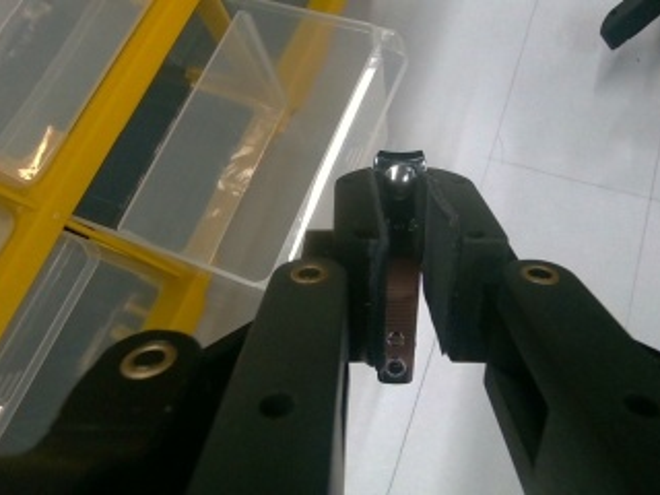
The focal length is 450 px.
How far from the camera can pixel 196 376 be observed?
0.211ft

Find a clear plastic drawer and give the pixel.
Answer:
(242, 155)

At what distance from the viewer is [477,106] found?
0.915ft

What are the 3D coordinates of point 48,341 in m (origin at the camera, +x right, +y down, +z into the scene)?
(-0.107, 0.036, 0.180)

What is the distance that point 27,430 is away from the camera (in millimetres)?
201

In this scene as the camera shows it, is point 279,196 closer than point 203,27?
No

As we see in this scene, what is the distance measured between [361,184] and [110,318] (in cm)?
16.8

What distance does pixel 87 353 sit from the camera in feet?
0.717

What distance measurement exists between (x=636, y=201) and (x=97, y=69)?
0.274 metres

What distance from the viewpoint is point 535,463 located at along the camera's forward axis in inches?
2.55

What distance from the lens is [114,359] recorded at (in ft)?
0.218

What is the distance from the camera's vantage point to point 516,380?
7.6 centimetres

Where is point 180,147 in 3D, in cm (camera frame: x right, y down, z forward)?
(-6.5, -4.4, 20.2)

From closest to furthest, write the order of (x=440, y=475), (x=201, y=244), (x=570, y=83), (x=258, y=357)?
(x=258, y=357)
(x=440, y=475)
(x=201, y=244)
(x=570, y=83)

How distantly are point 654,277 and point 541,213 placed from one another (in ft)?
0.223

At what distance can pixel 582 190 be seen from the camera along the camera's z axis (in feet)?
0.813

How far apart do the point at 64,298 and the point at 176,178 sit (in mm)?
66

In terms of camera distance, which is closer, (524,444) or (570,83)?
(524,444)
